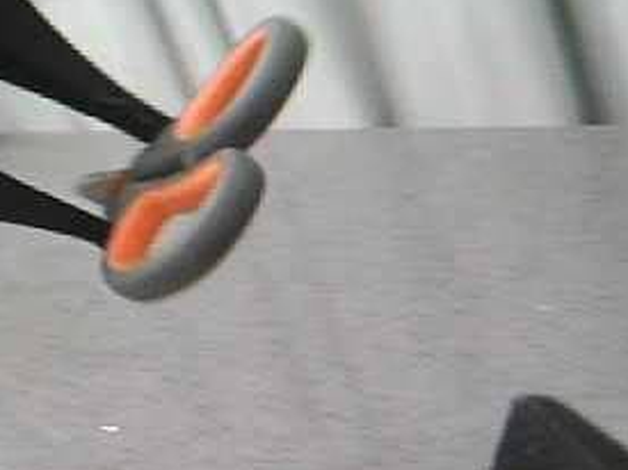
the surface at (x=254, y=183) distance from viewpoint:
25.9 cm
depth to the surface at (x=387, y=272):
66.9 cm
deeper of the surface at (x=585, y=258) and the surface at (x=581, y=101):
the surface at (x=581, y=101)
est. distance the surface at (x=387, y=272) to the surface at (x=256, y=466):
16.7 cm
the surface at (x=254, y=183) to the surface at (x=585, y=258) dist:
39.1 cm
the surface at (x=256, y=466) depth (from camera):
54.7 cm
